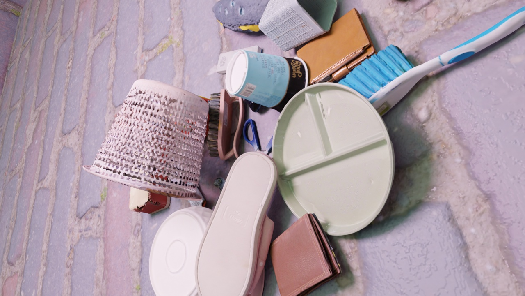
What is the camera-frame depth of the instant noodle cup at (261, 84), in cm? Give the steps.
Edges: (225, 81), (308, 81)
Actual size across the line of sight: about 15.1 cm
Size in the image = 308 - 225 = 83 px
Focal length: about 380 px
Depth = focal length * actual size / size in the image = 380 * 15.1 / 83 = 69.1 cm
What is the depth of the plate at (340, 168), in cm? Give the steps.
Edges: (334, 83), (334, 236)
Actual size across the line of sight: about 23.3 cm
Size in the image = 236 - 83 = 153 px
Depth = focal length * actual size / size in the image = 380 * 23.3 / 153 = 57.9 cm
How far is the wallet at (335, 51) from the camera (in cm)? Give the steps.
Edges: (308, 84), (370, 37)
Actual size across the line of sight: about 13.7 cm
Size in the image = sqrt((370 - 308)^2 + (84 - 37)^2) = 78 px
Depth = focal length * actual size / size in the image = 380 * 13.7 / 78 = 66.7 cm
